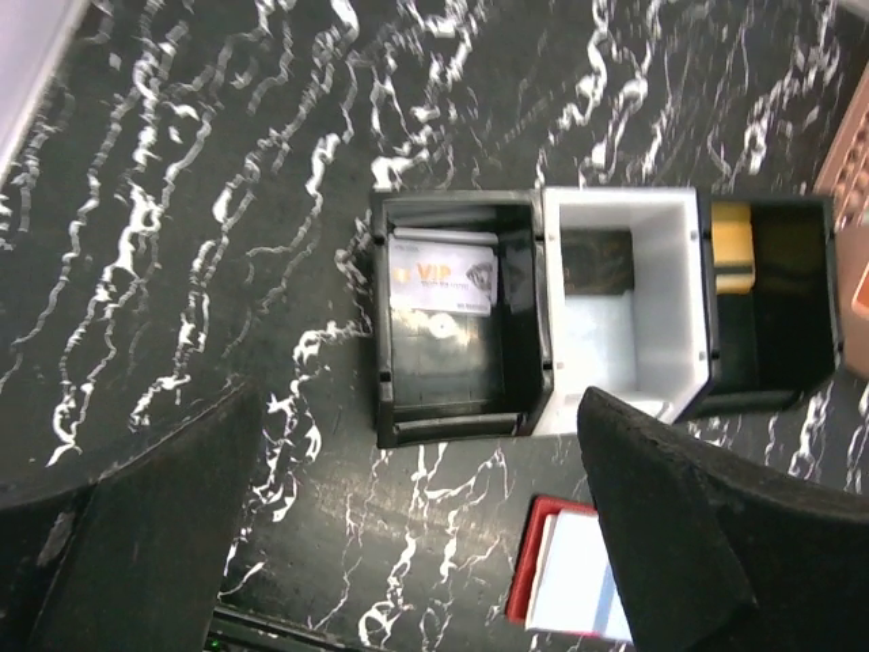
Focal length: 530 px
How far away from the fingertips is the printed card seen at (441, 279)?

~28.6 cm

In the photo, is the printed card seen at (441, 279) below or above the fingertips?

above

